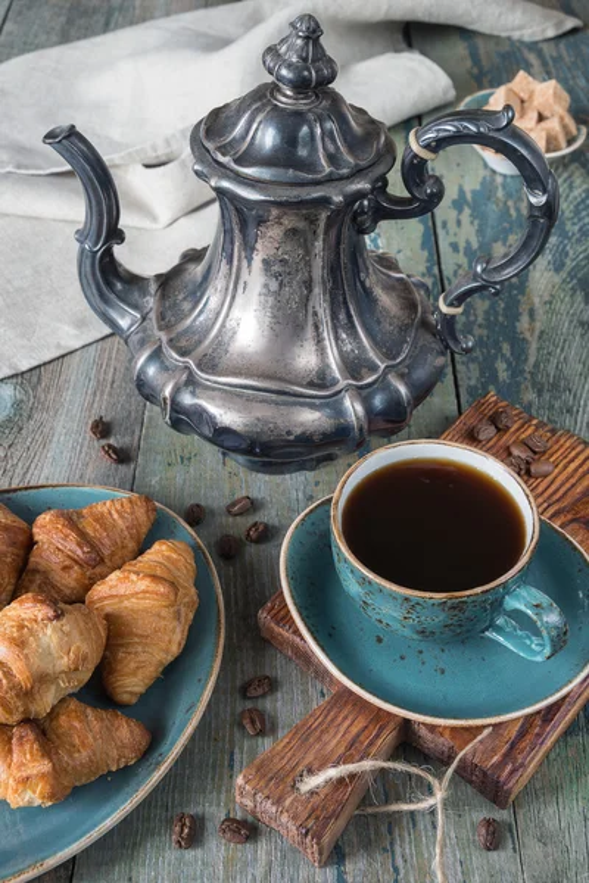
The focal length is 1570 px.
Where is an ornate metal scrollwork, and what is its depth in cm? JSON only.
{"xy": [432, 199], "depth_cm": 71.7}
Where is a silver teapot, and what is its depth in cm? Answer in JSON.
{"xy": [296, 267], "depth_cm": 71.0}
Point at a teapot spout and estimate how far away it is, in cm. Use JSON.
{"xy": [102, 239], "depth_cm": 75.9}
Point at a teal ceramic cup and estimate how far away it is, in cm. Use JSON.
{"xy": [452, 605], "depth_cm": 64.2}
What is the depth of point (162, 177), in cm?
100.2
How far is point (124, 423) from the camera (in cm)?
85.9
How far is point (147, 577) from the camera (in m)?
0.681
